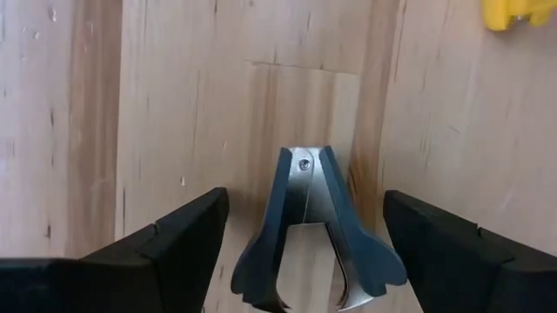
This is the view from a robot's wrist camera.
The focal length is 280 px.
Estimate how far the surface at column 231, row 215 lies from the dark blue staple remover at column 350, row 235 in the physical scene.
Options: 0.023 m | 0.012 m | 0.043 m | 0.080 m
0.043 m
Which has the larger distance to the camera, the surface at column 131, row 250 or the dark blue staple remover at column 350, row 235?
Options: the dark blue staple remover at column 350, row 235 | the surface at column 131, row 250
the dark blue staple remover at column 350, row 235
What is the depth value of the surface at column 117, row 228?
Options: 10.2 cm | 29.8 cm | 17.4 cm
10.2 cm
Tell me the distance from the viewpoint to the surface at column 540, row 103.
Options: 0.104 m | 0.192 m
0.104 m
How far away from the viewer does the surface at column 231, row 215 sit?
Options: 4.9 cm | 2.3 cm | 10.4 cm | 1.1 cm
10.4 cm
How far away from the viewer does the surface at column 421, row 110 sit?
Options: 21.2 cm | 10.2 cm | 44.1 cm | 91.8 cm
10.2 cm
